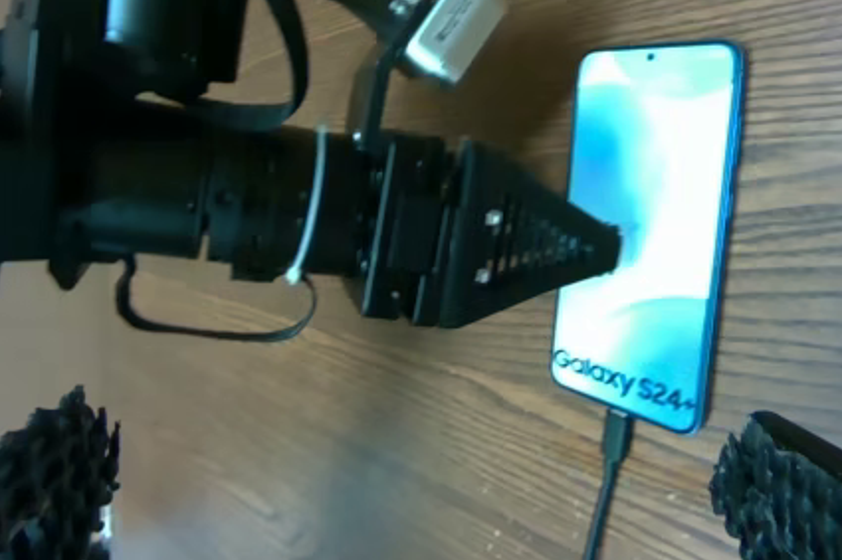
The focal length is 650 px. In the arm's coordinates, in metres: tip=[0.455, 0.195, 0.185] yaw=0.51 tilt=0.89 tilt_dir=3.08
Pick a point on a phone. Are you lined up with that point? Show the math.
Phone: at (658, 92)
Where the gripper would land if it went straight down: (827, 310)
Error right in the picture ≈ -0.060 m
Error up in the picture ≈ 0.085 m
Picture right, in the arm's axes = (cos(yaw), sin(yaw)) = (cos(0.51), sin(0.51)) = (0.873, 0.488)
Picture up, in the arm's axes = (-sin(yaw), cos(yaw)) = (-0.488, 0.873)
Move = error right * picture right + error up * picture up = -0.060 * (0.873, 0.488) + 0.085 * (-0.488, 0.873) = (-0.094, 0.045) m
Target = tip + move = (0.455, 0.195) + (-0.094, 0.045) = (0.361, 0.240) m
Distance to move = sqrt((-0.094)^2 + 0.045^2) = 0.104 m
Lined up (within 0.02 m)? 0.104 >= 0.02, so no
